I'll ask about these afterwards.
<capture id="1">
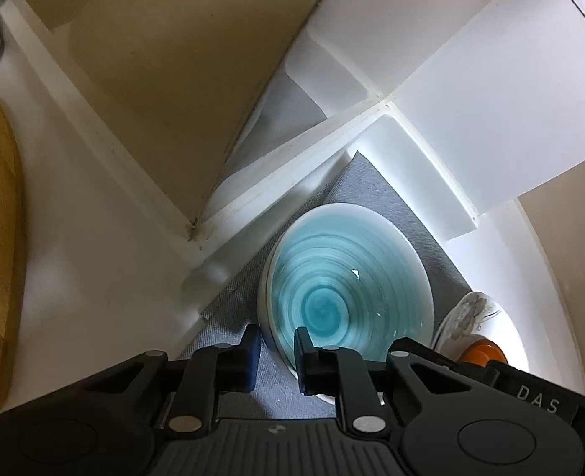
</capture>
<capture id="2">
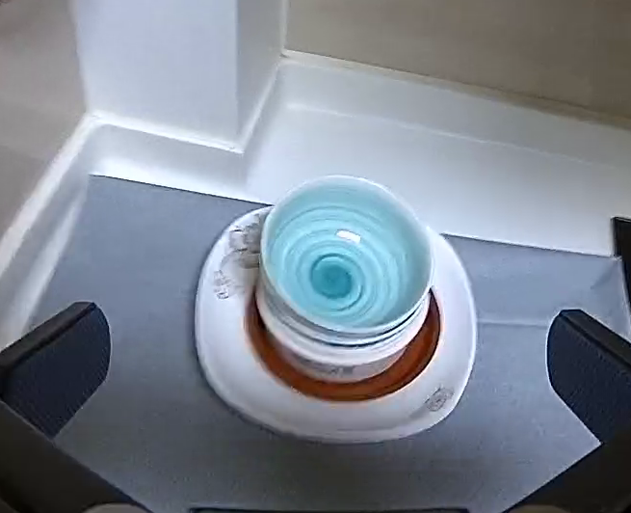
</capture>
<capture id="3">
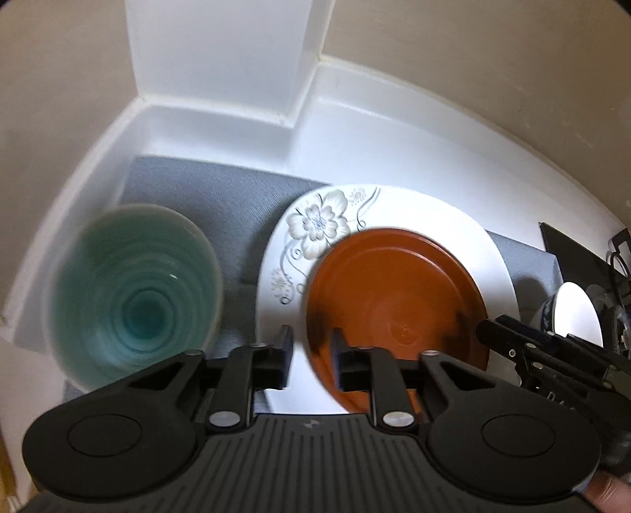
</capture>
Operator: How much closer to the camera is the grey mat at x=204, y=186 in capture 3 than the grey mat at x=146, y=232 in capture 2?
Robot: 16 inches
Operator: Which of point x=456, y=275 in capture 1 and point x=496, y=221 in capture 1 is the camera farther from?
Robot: Point x=496, y=221 in capture 1
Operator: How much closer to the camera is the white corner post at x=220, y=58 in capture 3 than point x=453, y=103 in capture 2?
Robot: 21 inches
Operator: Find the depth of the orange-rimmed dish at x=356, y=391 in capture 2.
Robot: About 21 inches
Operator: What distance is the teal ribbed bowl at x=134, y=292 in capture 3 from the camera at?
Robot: About 7 inches
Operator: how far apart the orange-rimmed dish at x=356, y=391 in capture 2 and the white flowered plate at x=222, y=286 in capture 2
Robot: About 5 inches
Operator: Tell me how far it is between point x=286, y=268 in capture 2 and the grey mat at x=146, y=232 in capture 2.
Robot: About 7 inches
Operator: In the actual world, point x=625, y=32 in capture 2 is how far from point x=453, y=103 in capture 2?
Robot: About 8 inches
